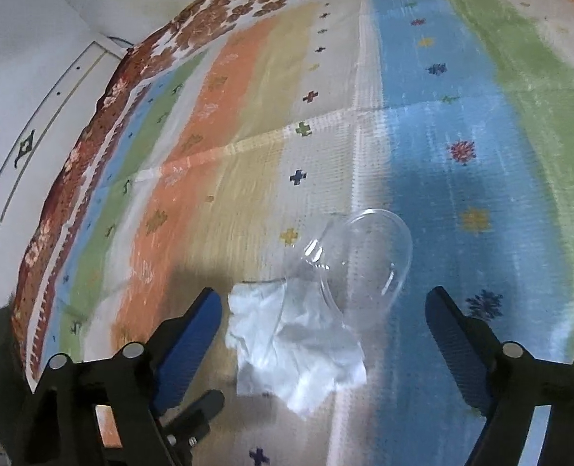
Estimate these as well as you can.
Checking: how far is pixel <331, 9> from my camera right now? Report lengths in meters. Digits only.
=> 0.41
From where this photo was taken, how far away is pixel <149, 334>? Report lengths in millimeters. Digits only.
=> 272
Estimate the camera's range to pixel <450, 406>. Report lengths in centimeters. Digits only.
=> 13
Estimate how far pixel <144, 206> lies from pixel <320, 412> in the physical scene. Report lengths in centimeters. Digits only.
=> 35
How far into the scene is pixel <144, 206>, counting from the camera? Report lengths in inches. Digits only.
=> 15
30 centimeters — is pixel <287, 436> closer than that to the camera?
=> Yes.
